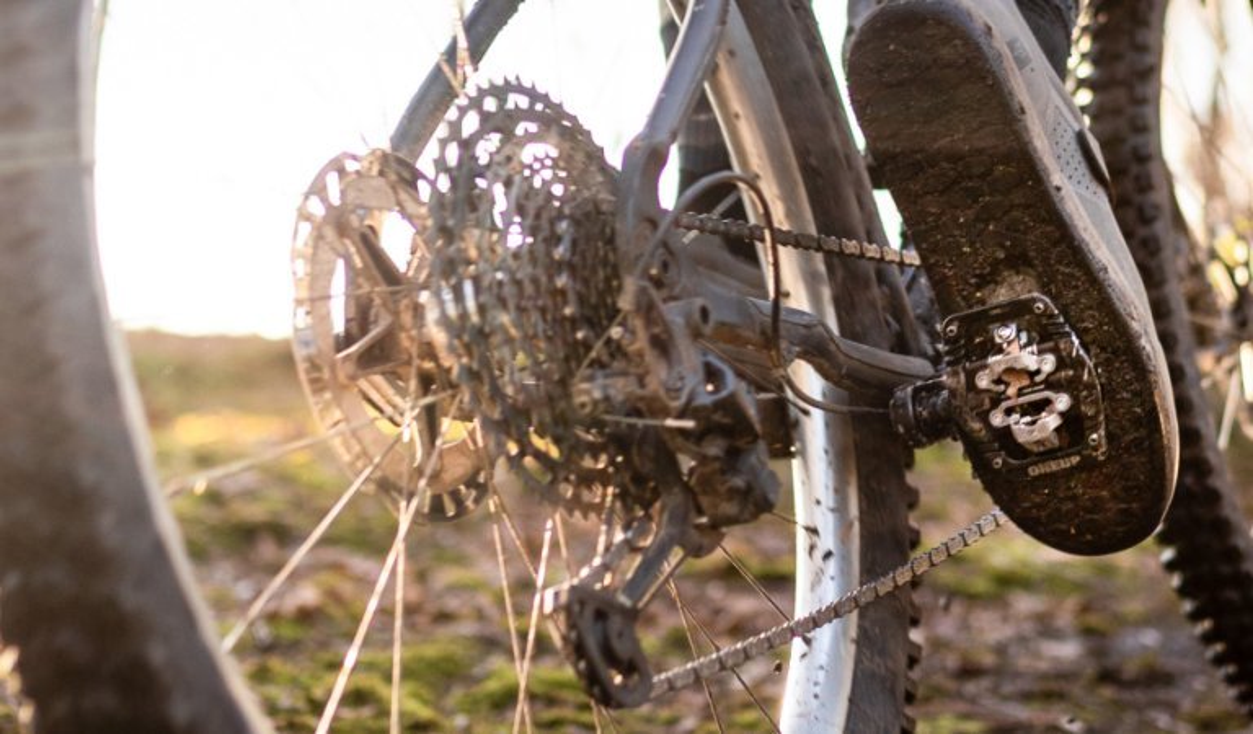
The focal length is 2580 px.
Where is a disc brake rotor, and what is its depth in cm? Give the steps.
Position in the image: (377, 336)
Edges: (338, 157), (423, 516)
Apparent size = sqrt((423 - 338)^2 + (516 - 157)^2) = 369 px
Real size ≈ 18.4 cm
Depth = focal length * real size / apparent size = 2580 * 18.4 / 369 = 128.7 cm
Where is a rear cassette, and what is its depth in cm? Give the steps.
Position in the image: (526, 281)
Edges: (503, 85), (549, 499)
Apparent size = sqrt((549 - 503)^2 + (499 - 85)^2) = 417 px
Real size ≈ 19.5 cm
Depth = focal length * real size / apparent size = 2580 * 19.5 / 417 = 120.6 cm
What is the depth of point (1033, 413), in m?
1.35
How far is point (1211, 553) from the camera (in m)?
1.77
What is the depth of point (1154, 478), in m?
1.36
